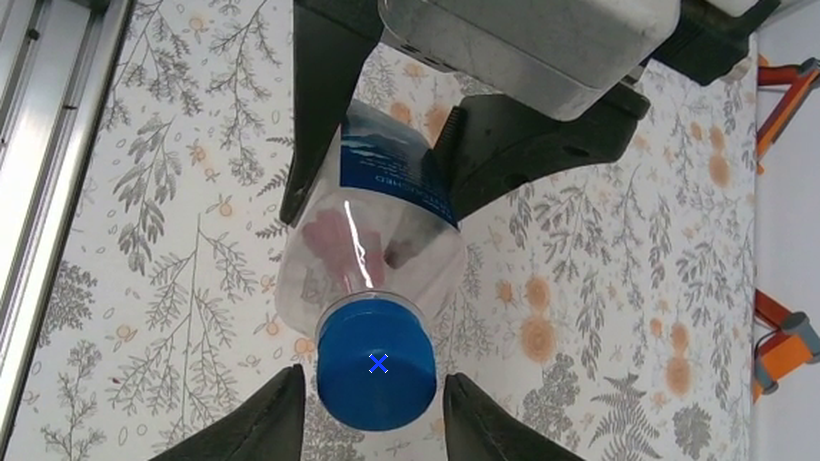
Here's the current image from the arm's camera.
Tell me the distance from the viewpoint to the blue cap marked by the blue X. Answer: 13.5 centimetres
